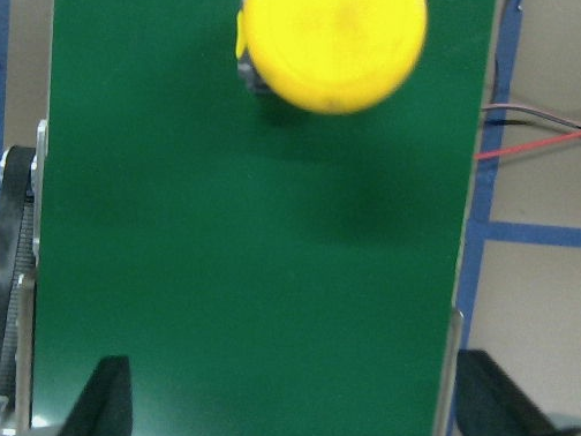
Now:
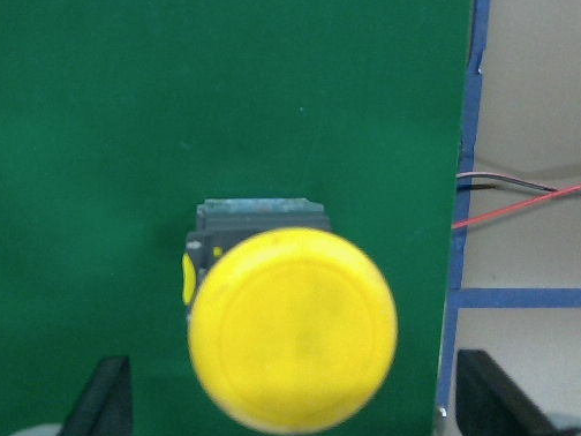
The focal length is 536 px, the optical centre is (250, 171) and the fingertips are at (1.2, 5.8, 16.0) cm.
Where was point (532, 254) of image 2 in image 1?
[561, 192]
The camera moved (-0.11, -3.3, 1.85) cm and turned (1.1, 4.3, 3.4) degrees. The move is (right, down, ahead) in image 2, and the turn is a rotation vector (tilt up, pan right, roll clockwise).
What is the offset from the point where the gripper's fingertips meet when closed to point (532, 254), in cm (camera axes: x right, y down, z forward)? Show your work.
Match in image 1: (561, 192)
Lens distortion: small
Corrected for the turn = (561, 192) rotated by (-1.1, -4.3, -3.4) degrees = (511, 185)
Shift in y = 185 − 254 = -69 px
Pixels from centre = 185 − 171 = 14 px
Depth = (focal length × move down − pixels from centre × move ahead) ÷ shift = (536 × (-3.3) − 14 × 1.85) ÷ (-69) = (-1768.8 − 25.9) ÷ (-69) = -1794.7 ÷ (-69) = 26.0 cm
Right of the camera = (x − centre x) × depth ÷ focal length = (532 − 250) × 26.0 ÷ 536 = 13.7 cm
Down from the camera = (y − centre y) × depth ÷ focal length = (254 − 171) × 26.0 ÷ 536 = 4.0 cm
From the fingertips = (right, down, depth) − fingertips = (13.7, 4.0, 26.0) − (1.2, 5.8, 16.0) = (12.5, -1.8, 10.0) cm
Is that point where the fingertips would close? no
